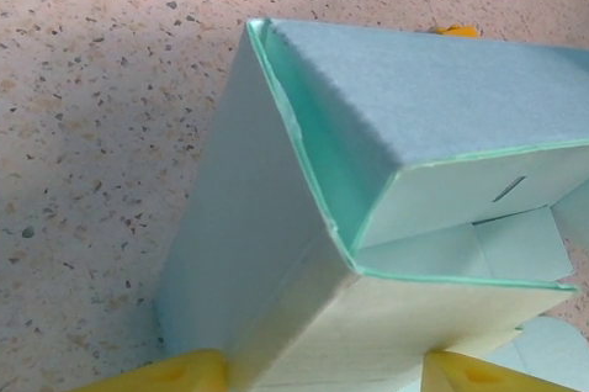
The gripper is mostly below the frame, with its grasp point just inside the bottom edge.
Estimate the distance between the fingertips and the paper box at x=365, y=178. around 49 mm
